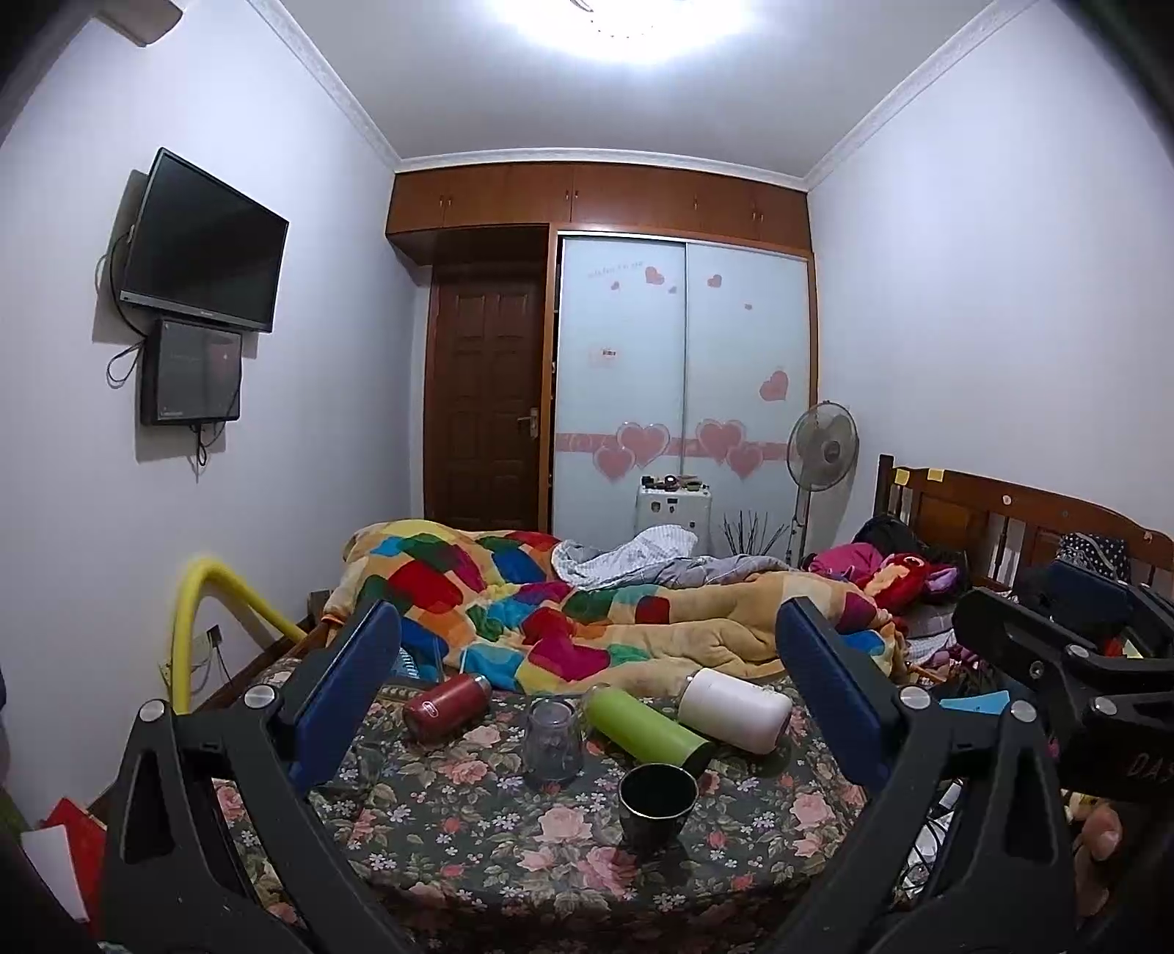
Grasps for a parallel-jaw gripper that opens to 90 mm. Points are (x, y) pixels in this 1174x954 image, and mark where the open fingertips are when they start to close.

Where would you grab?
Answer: [[608, 801], [701, 812]]

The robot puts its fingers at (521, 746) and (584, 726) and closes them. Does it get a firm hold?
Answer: Yes

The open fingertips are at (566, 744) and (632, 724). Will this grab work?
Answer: No

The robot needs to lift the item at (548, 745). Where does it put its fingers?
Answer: [[515, 736], [588, 735]]

